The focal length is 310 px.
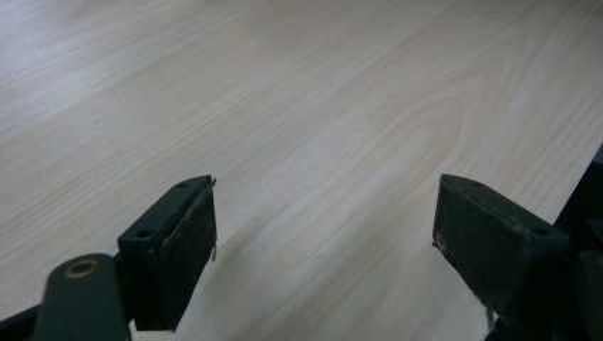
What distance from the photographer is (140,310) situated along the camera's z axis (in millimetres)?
65

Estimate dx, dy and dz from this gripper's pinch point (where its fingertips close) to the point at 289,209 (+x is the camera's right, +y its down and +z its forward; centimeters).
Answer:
(-1.5, 0.8, 1.2)

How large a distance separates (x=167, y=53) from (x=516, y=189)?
18.5 cm

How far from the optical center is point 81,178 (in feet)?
0.418

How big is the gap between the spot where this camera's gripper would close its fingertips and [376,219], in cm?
2.6

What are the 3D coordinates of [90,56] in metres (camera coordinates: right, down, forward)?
(-0.113, -0.061, 0.164)

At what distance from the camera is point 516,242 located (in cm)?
6.4

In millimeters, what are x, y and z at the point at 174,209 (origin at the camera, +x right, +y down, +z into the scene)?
(-30, 9, 73)

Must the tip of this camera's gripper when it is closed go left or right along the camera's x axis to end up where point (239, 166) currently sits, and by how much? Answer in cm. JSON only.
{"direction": "left", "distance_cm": 3.6}

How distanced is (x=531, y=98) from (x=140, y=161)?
0.645ft

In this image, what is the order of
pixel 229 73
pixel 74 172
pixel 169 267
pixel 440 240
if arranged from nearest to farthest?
pixel 169 267 → pixel 440 240 → pixel 74 172 → pixel 229 73

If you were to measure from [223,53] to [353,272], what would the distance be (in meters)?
0.132

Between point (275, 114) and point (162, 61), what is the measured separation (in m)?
0.070

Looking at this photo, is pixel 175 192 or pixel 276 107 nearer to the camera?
pixel 175 192

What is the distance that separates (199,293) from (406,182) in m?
0.093

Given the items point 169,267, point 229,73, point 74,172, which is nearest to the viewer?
point 169,267

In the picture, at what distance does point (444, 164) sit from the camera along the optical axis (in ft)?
0.457

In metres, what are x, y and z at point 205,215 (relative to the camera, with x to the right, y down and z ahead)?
(-0.027, 0.013, 0.088)

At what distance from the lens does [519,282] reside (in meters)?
0.063

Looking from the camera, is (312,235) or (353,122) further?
(353,122)

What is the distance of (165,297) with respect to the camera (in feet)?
0.210

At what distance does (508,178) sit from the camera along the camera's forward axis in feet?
0.448

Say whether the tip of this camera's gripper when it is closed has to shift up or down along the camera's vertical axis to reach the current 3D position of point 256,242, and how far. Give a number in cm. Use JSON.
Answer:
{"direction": "down", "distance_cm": 2.0}

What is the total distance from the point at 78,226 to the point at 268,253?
0.241 ft

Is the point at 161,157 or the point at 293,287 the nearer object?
the point at 293,287

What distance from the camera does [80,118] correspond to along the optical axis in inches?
5.62

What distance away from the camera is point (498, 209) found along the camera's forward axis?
71 millimetres
